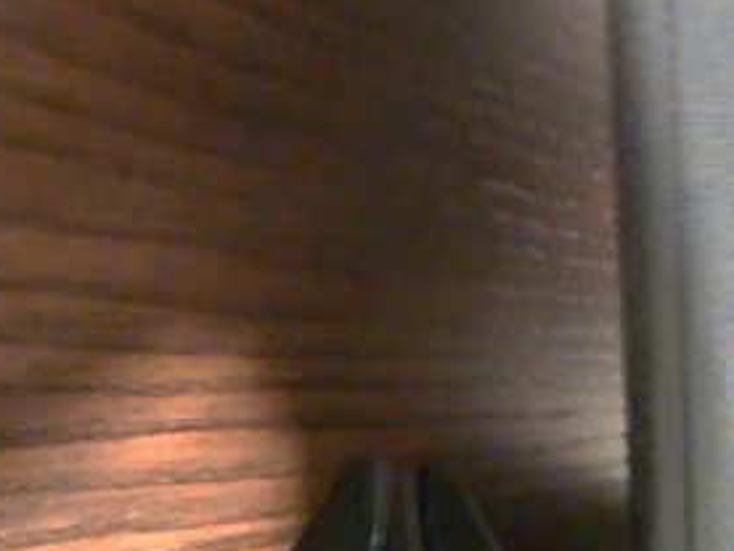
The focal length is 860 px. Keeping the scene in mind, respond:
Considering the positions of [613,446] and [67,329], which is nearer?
[67,329]

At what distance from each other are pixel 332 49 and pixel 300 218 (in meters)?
0.03

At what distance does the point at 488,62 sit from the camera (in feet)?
0.50

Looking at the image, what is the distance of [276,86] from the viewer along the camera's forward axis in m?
0.12

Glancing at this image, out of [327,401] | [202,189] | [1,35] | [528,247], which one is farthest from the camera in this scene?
[528,247]

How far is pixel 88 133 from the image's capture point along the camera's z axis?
0.10 metres

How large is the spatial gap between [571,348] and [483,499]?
0.132 feet

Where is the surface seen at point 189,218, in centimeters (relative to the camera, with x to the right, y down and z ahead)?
(-2.3, -0.8, 11.2)

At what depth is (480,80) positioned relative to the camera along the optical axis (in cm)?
15.3

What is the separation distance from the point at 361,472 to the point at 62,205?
1.78 inches

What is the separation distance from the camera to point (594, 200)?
7.59 inches

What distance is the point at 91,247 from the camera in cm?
10.3

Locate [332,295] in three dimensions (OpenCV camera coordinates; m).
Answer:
(-0.005, 0.003, 0.135)

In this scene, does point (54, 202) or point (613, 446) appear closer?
point (54, 202)

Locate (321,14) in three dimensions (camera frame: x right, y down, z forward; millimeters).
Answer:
(-6, -38, 121)

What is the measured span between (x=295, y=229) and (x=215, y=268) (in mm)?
15

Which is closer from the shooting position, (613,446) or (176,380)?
(176,380)

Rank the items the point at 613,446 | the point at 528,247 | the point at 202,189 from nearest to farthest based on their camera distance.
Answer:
1. the point at 202,189
2. the point at 528,247
3. the point at 613,446

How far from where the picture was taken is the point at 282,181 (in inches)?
4.83

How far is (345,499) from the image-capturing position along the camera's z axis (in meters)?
0.08

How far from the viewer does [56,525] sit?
0.351 ft

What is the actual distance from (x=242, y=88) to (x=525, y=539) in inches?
5.07

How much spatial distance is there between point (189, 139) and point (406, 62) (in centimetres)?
4.4
